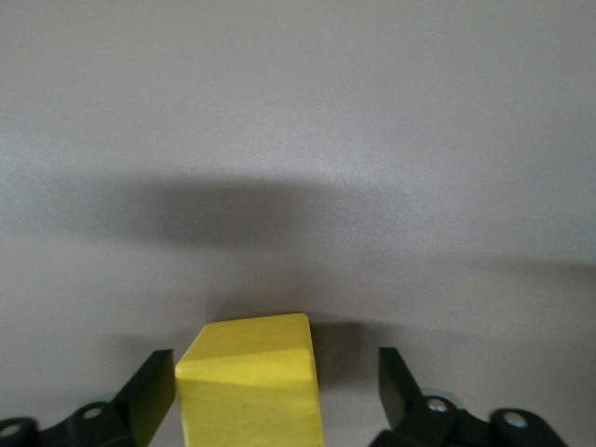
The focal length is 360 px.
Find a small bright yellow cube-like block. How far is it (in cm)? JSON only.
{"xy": [247, 374], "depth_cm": 13.1}
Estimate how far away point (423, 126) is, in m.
0.170
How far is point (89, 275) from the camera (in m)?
0.169
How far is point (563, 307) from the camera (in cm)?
17.7
